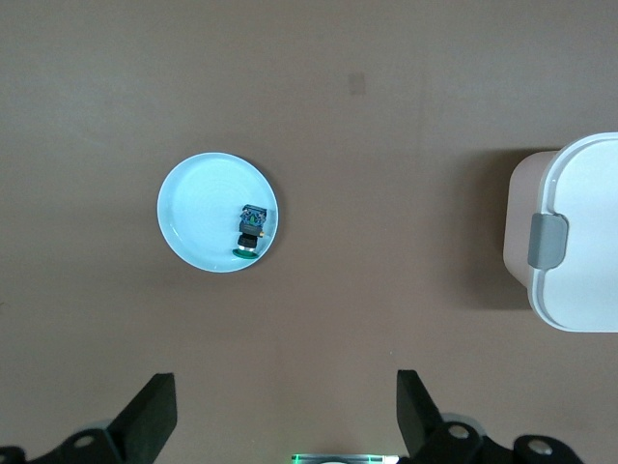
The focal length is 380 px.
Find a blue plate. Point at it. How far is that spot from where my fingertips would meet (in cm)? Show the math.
Where the fingertips would meet: pixel (288, 377), depth: about 16.4 cm
Blue plate: pixel (205, 193), depth: about 57.3 cm
Ahead = object depth - fingertip depth = 57.3 - 16.4 = 40.9 cm
Right of the fingertips: about -15.3 cm
Down from the fingertips: about -12.7 cm
Distance = sqrt(ahead^2 + right^2 + down^2) = sqrt(40.9^2 + (-15.3)^2 + (-12.7)^2) = 45.5 cm
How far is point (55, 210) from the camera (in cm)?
58.9
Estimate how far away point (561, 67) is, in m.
0.521
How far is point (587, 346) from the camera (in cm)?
61.8
